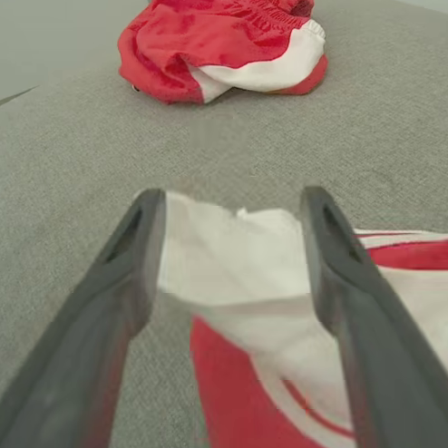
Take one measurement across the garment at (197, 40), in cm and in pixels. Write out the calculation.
Actual size: about 17.9 cm
Edges: (118, 45), (323, 33)
Size in pixels = sqrt((323 - 118)^2 + (45 - 33)^2) = 205 px
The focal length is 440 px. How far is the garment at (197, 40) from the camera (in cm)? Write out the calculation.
Depth = focal length * actual size / size in pixels = 440 * 17.9 / 205 = 38.4 cm
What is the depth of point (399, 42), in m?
0.376
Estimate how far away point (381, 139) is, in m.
0.269
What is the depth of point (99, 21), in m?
1.026
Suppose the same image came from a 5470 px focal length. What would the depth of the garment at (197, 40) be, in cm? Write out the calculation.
Depth = focal length * actual size / size in pixels = 5470 * 17.9 / 205 = 477.6 cm
